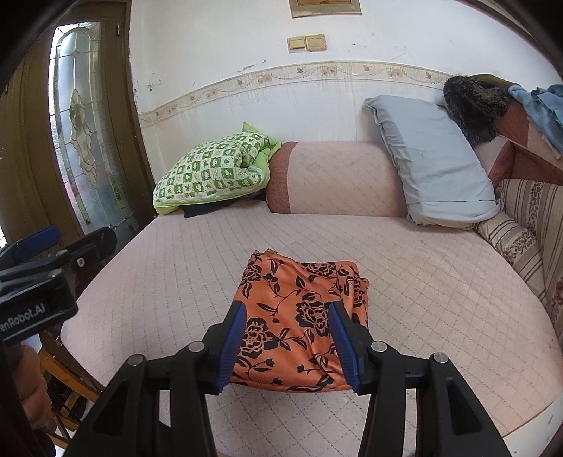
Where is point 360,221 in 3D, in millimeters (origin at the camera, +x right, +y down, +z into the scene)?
(238, -78, 651)

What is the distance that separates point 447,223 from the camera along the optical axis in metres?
0.501

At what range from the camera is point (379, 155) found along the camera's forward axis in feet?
2.163

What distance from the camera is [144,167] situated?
3.434 feet

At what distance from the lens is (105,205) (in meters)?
0.834

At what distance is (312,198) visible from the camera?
0.726 m

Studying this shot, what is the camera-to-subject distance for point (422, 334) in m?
0.305

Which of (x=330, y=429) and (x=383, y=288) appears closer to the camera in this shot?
(x=330, y=429)

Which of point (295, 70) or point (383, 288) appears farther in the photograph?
point (295, 70)

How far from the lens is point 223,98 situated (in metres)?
0.860

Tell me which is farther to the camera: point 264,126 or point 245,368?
point 264,126

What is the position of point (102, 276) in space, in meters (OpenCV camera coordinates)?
(-0.631, 0.104, 0.546)

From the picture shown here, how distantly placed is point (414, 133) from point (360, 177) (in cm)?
25.3

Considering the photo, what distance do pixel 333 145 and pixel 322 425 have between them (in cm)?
85.4

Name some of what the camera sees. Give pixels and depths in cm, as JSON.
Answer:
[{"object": "cloth", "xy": [303, 316], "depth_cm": 31.3}]

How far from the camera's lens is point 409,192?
1.784ft

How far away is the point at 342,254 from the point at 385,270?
4.55 inches

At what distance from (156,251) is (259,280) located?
44.8 cm
